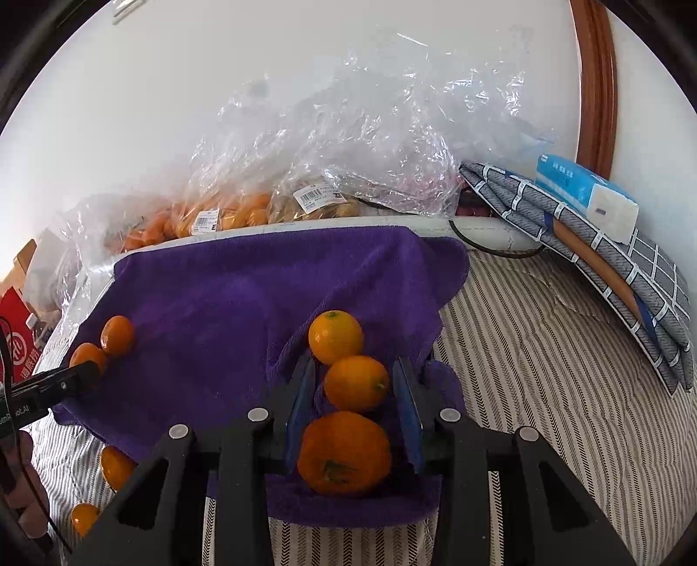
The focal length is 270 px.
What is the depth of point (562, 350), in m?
0.153
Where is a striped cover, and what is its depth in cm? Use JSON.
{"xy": [538, 352], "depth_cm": 15.6}
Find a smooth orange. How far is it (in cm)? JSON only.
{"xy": [344, 456], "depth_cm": 9.0}
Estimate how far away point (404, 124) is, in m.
0.225
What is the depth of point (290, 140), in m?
0.302
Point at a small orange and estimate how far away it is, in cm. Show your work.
Position in the image: (335, 335)
Endpoints: (309, 345), (360, 326)
Apparent size = √((360 − 309)² + (345 − 326)²) = 54 px
Physical size ≈ 3.2 cm
Distance from the camera = focal length × physical size ÷ apparent size = 270 × 3.2 ÷ 54 = 16.0 cm
